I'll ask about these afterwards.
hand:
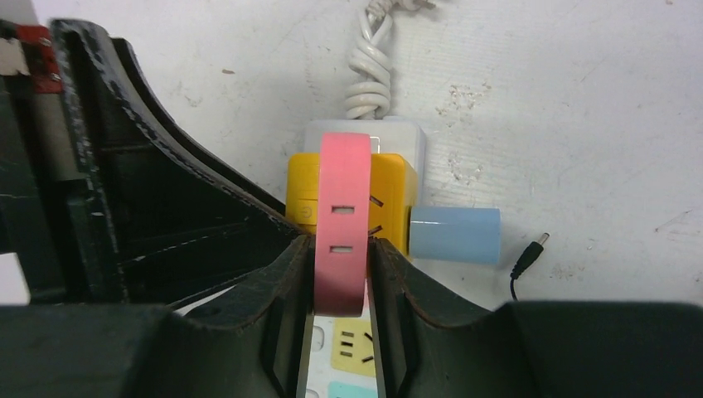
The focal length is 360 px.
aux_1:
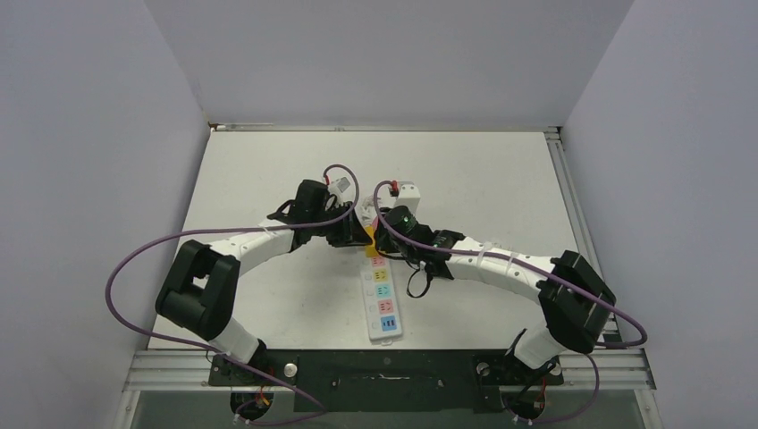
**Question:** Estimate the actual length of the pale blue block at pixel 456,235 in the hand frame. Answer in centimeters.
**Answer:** It's about 4.2 centimetres long.

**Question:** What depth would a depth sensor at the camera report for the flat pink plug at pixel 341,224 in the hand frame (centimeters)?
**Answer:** Somewhere near 11.8 centimetres.

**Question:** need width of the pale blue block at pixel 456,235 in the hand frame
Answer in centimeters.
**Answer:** 2.6 centimetres, roughly.

